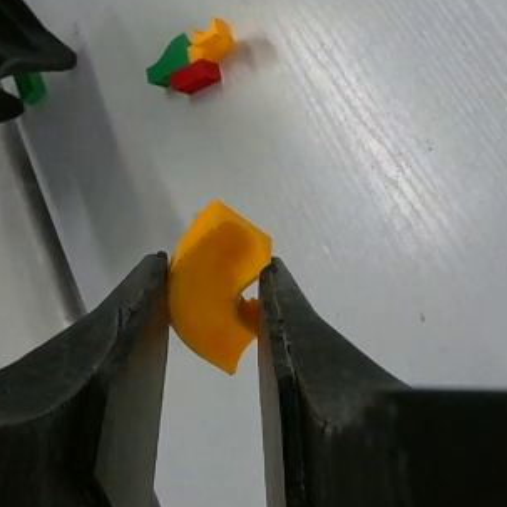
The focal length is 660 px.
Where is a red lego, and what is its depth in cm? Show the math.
Location: (196, 76)
Opposite edges: (171, 88), (218, 66)
Apparent size = √((218 - 171)² + (88 - 66)²) = 52 px
Physical size ≈ 2.9 cm
Distance from the camera = focal length × physical size / apparent size = 660 × 2.9 / 52 = 36.8 cm
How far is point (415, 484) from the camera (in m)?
0.031
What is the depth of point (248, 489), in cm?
34.2
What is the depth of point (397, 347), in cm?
30.0
